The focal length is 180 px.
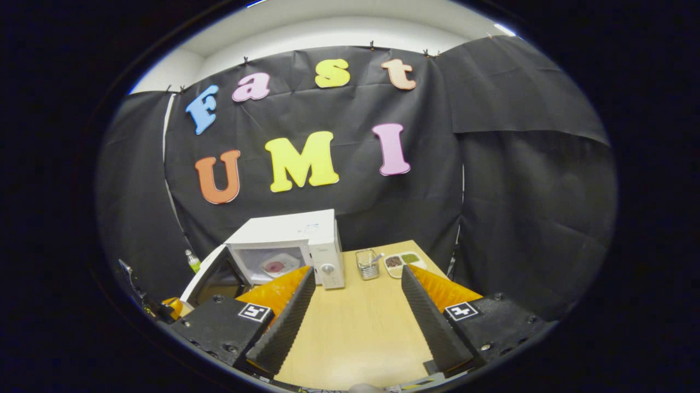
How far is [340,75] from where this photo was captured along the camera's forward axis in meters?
0.722

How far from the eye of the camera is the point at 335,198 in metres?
0.889

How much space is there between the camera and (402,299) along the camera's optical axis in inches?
18.72

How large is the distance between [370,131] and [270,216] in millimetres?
722

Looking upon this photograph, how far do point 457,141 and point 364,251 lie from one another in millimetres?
878

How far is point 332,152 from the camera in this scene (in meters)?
0.837

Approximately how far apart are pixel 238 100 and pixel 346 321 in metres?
1.206

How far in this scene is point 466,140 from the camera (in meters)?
0.788

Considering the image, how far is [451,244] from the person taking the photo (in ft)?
3.371

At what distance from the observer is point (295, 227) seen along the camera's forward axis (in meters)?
0.614

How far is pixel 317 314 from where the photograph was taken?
438 mm

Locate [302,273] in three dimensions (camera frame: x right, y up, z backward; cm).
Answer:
(-4.1, -6.8, -12.8)

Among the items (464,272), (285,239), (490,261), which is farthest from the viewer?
(464,272)

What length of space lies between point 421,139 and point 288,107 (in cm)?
74.2

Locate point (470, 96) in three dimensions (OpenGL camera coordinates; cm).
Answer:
(64.6, 65.1, -61.7)

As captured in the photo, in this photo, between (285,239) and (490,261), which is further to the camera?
(490,261)

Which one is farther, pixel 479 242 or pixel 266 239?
pixel 479 242

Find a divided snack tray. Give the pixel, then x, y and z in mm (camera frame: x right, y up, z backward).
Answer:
(402, 260), at (212, -284, -677)

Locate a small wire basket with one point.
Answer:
[368,263]
